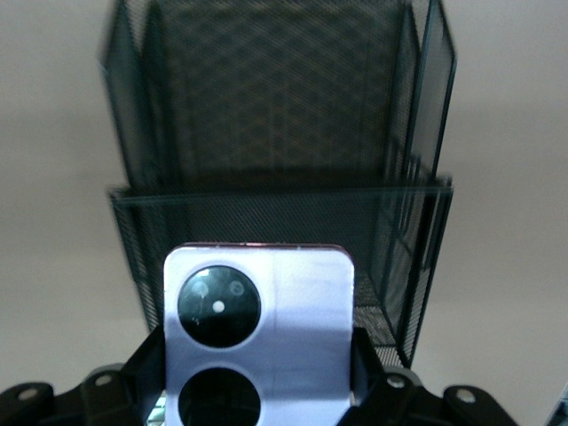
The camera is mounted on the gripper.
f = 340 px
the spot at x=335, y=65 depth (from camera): 34.9 cm
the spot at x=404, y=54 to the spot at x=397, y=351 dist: 30.2 cm
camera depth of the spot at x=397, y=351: 35.7 cm
